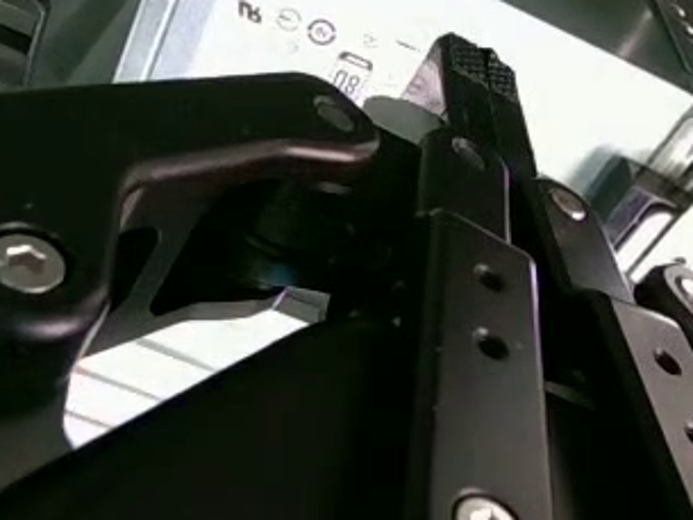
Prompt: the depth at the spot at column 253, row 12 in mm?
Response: ~206 millimetres

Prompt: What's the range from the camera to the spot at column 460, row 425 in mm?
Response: ~72 millimetres

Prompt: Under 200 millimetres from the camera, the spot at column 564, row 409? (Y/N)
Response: Y

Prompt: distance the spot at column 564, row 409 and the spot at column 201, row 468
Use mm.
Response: ~39 millimetres

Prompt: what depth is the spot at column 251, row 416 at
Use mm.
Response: ~78 millimetres

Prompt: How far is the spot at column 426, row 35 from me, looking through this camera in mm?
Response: ~206 millimetres

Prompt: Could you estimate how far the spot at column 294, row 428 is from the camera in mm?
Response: ~78 millimetres

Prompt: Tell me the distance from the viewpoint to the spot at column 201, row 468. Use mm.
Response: ~71 millimetres

